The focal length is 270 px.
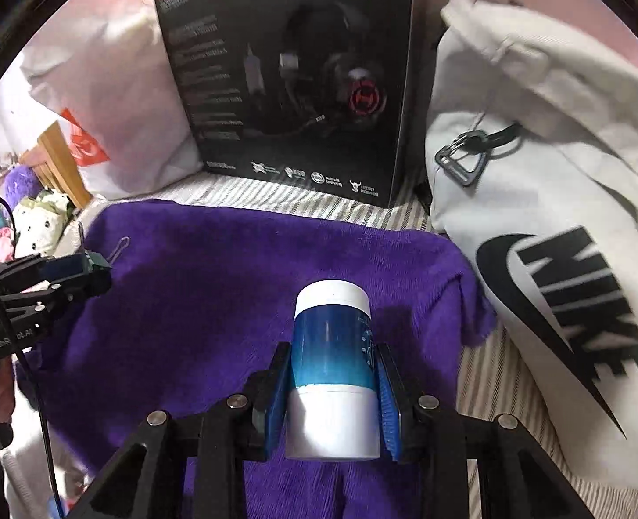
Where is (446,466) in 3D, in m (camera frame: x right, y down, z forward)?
(0.029, 0.048, 0.044)

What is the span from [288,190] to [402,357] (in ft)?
0.598

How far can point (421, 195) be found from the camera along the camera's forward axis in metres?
0.235

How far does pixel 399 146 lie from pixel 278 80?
103mm

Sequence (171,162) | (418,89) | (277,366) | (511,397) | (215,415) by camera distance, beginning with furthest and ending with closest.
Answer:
(171,162) → (418,89) → (511,397) → (277,366) → (215,415)

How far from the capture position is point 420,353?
130mm

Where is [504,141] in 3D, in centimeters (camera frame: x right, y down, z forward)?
(10.8, -7.3, 12.1)

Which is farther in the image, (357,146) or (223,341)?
(357,146)

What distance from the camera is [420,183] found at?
241 millimetres

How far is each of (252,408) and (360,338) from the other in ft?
0.157

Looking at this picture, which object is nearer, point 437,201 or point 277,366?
point 277,366

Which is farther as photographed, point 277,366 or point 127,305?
point 127,305

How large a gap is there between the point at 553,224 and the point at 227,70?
0.796 feet

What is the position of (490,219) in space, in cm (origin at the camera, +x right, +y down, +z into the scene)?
(9.9, -2.5, 13.3)

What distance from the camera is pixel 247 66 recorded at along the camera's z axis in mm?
163

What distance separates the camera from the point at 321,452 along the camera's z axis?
72mm

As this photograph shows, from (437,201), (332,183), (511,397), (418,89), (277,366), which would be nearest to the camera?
(277,366)

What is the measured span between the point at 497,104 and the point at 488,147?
0.029 metres

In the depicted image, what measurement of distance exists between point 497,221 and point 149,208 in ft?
0.877

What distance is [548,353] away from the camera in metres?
0.101

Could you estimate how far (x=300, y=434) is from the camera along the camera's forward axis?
0.078 metres

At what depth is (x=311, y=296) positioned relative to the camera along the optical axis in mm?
112

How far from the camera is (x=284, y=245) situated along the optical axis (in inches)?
7.21
